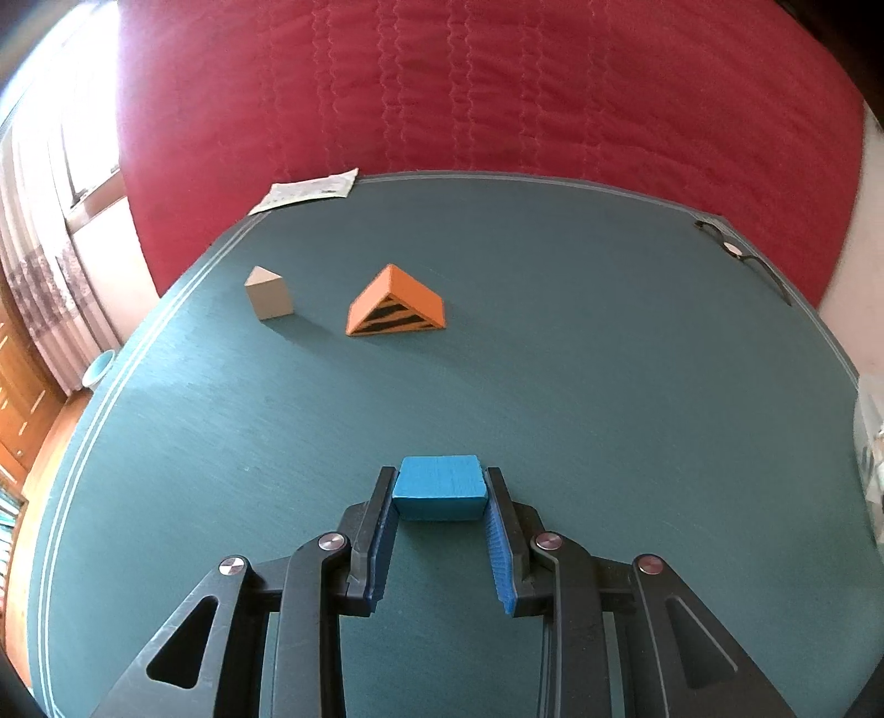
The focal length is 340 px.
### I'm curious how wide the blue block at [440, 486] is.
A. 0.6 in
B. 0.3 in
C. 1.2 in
C

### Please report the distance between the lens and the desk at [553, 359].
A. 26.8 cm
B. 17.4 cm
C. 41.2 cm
B

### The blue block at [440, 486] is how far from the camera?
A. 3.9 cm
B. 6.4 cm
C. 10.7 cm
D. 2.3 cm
C

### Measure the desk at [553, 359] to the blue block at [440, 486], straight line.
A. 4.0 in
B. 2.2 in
A

